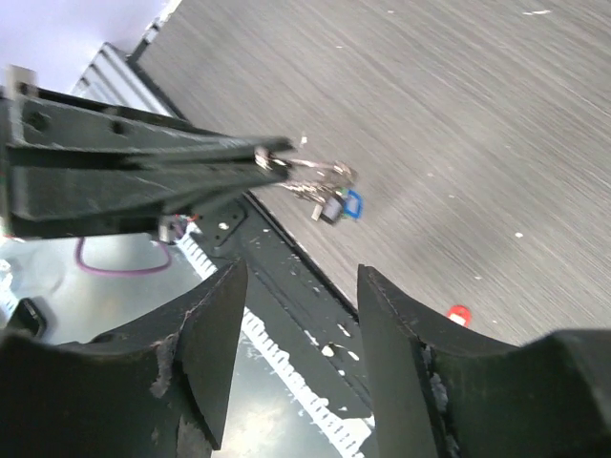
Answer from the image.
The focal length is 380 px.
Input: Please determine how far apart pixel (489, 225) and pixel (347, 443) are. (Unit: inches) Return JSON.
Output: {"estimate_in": 12.1}
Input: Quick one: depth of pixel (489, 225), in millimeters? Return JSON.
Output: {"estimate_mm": 407}
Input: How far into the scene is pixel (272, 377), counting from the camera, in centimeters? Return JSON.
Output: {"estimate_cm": 49.1}
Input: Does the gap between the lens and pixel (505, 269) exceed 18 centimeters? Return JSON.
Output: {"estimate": true}
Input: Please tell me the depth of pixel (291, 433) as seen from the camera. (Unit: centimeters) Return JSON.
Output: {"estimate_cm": 47.8}
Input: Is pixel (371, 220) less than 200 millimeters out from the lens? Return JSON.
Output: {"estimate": false}
